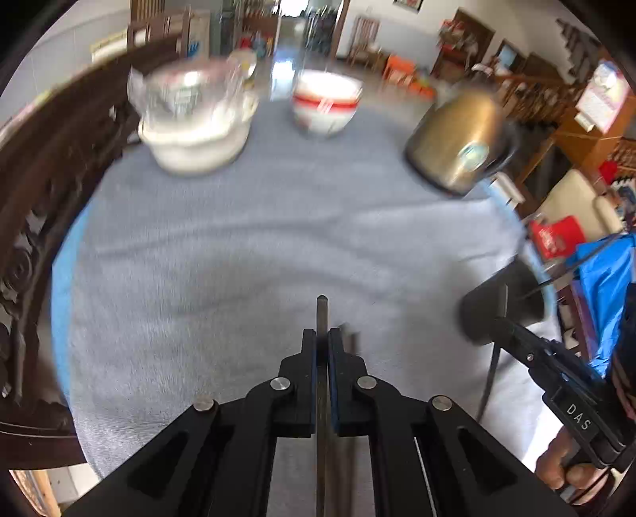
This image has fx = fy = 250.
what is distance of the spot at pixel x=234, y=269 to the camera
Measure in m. 0.248 m, roughly.
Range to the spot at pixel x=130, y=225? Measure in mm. It's about 246 mm away.
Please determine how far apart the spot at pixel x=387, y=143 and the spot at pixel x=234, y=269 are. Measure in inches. About 15.6 in apart.
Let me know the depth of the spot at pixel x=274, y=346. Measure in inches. Somewhere near 8.6 in.
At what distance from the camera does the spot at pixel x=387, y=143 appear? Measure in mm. About 436 mm from the camera.
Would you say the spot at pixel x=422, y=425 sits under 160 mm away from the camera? Yes
